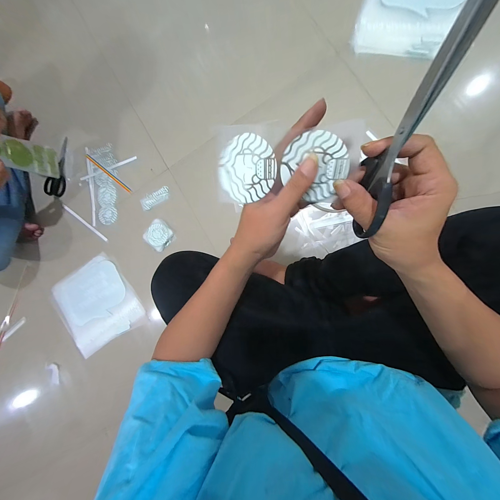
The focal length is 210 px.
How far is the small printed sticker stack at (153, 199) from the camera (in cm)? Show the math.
Endpoints: (141, 206), (169, 190)
Physical size ≈ 10.2 cm
Size in pixels = √((169 − 141)² + (206 − 190)²) = 32 px
Distance from the camera = focal length × physical size / size in pixels = 210 × 10.2 / 32 = 66.9 cm
